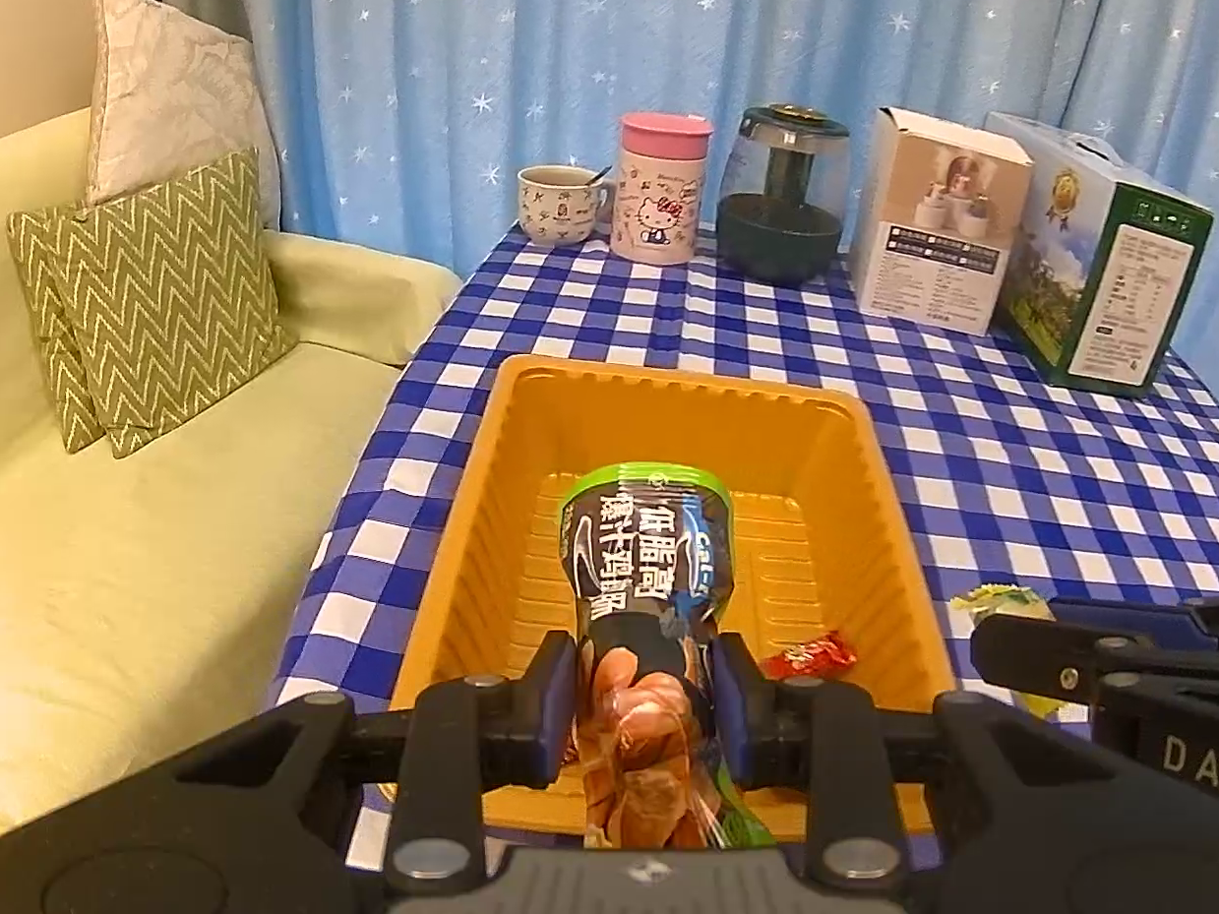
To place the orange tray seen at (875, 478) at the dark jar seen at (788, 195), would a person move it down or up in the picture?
up
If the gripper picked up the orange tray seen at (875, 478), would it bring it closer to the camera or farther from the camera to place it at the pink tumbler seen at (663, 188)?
farther
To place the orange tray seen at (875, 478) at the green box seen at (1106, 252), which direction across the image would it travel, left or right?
right
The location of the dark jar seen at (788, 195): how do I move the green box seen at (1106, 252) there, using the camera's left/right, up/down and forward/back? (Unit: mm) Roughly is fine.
left: 257, up: 83 and forward: 156
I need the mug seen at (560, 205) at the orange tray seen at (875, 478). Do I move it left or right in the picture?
right
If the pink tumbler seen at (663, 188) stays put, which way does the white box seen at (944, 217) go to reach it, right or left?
left
